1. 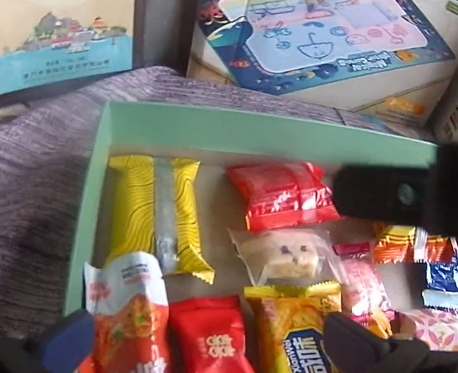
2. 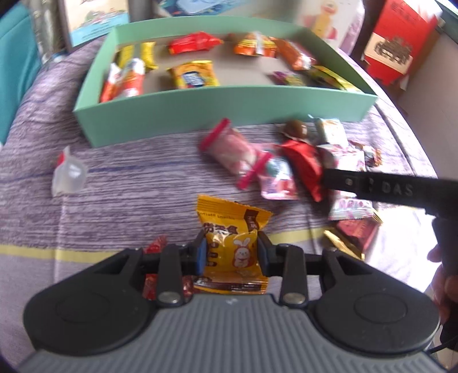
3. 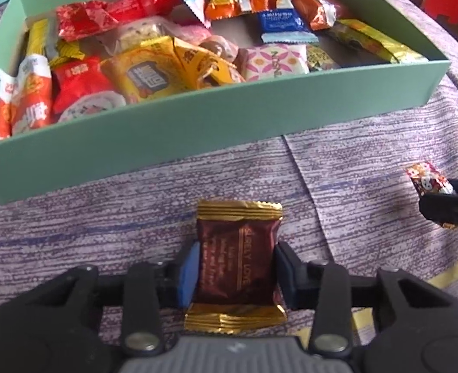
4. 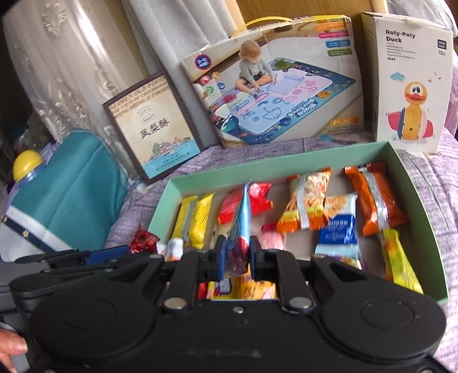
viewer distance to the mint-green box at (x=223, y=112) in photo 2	21.1 cm
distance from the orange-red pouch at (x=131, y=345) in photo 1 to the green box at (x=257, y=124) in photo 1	18.3 cm
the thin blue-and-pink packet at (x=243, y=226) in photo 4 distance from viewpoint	13.4 cm
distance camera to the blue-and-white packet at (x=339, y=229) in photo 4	24.2 cm
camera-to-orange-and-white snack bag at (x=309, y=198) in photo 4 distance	25.0 cm
